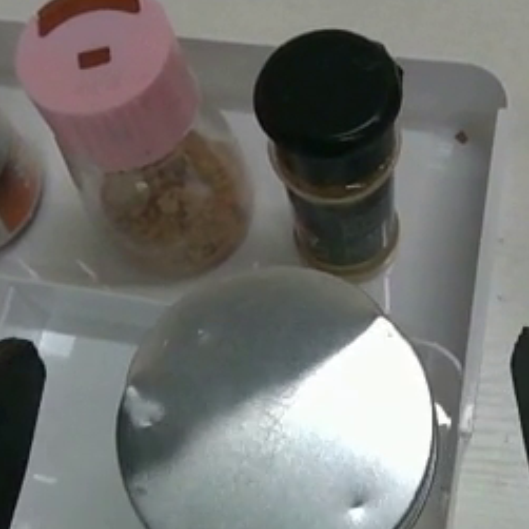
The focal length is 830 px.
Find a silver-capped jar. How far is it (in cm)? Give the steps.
Pixel: (279, 405)
Edge pixels: (116, 433), (435, 433)
Span in the image = 435 - 116 = 319 px
Physical span ≈ 5.6 cm
Distance from the camera = focal length · physical span / span in the image = 830 · 5.6 / 319 = 14.6 cm
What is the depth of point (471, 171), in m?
0.329
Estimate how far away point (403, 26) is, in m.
0.363
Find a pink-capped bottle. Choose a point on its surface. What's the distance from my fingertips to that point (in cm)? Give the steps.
Where the fingertips would meet: pixel (275, 353), depth ≈ 14.9 cm
Pink-capped bottle: pixel (152, 154), depth ≈ 25.3 cm
Forward = object depth - fingertip depth = 25.3 - 14.9 = 10.4 cm
Right of the fingertips ≈ -4.1 cm
Down from the fingertips ≈ -4.7 cm
Total distance = √(forward² + right² + down²) = √(10.4² + (-4.1)² + (-4.7)²) = 12.1 cm
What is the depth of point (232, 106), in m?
0.349
